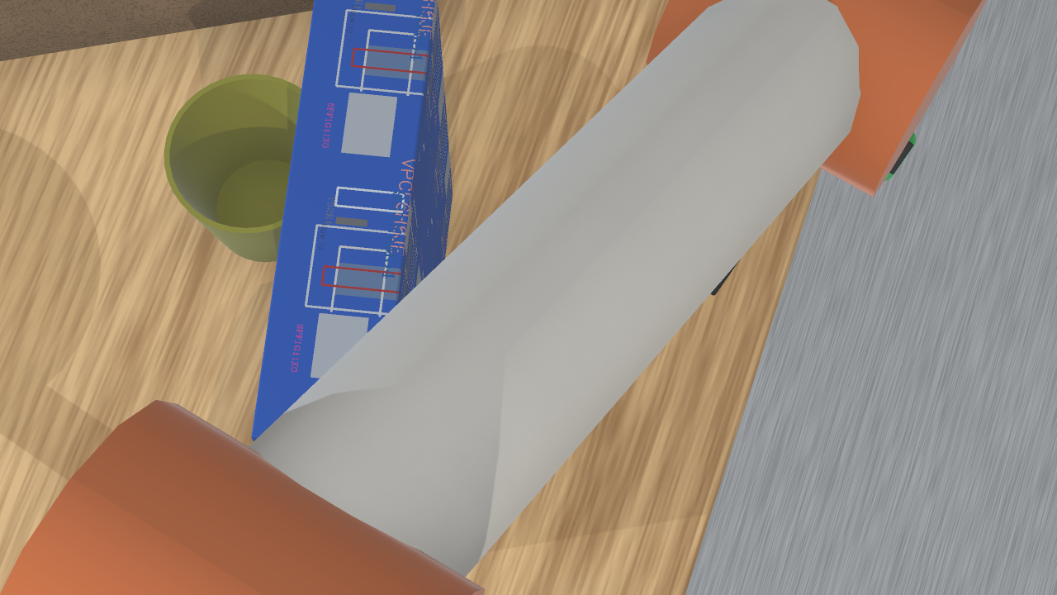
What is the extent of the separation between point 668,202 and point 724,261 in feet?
0.110

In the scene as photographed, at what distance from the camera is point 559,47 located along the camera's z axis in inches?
49.85

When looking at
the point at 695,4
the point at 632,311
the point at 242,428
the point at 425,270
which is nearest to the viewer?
the point at 632,311

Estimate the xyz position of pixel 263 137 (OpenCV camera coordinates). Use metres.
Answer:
(-0.151, -0.091, 1.217)

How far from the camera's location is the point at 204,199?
1.206 m

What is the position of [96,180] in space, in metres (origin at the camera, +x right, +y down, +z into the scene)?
(-0.251, -0.068, 1.239)

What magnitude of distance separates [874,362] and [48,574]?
1570 millimetres

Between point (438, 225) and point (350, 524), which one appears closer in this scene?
point (350, 524)

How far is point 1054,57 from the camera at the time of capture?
2.083 m

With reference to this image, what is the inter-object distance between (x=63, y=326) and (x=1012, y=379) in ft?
3.459

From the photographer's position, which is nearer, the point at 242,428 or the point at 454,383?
the point at 454,383

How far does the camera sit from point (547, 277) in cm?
58.0

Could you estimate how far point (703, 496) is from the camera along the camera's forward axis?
1.186 m

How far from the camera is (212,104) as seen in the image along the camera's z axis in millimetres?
1171

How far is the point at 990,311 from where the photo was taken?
6.577ft

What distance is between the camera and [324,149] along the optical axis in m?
0.951

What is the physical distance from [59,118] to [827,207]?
3.162ft

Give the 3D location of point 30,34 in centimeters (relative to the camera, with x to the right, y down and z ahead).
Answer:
(-28.8, -15.2, 123.5)

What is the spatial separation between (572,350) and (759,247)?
67.0cm

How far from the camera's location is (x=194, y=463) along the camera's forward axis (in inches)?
19.55

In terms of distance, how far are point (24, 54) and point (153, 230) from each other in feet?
0.443

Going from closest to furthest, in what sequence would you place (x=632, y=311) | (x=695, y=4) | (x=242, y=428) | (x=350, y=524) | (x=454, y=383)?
(x=350, y=524), (x=454, y=383), (x=632, y=311), (x=695, y=4), (x=242, y=428)
